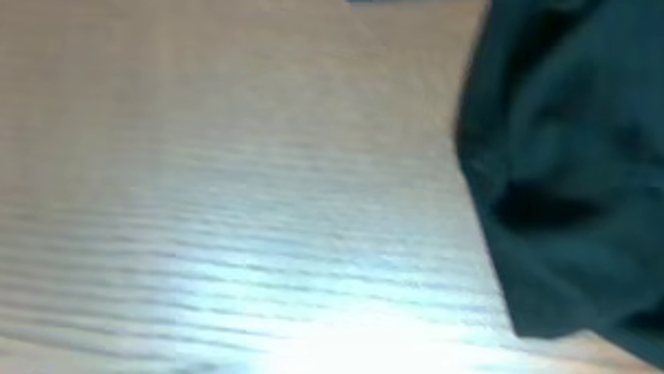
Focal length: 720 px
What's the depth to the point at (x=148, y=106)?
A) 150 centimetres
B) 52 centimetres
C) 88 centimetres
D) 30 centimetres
D

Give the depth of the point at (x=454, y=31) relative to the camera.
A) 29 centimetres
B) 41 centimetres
A

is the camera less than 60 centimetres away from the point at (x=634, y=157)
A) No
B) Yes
B

